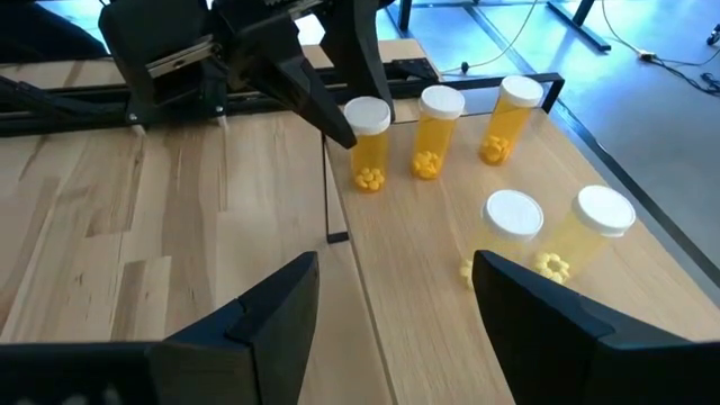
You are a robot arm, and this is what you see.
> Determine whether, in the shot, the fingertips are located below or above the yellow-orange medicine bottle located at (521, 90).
In the shot, the fingertips are below the yellow-orange medicine bottle located at (521, 90).
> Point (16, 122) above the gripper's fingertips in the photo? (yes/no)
Yes.
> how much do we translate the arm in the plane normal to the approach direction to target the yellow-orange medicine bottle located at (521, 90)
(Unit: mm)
Move 87 mm to the right and 41 mm up.
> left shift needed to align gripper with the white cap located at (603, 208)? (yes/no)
No.
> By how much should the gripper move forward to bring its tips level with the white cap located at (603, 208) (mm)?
64 mm from the fingertips.
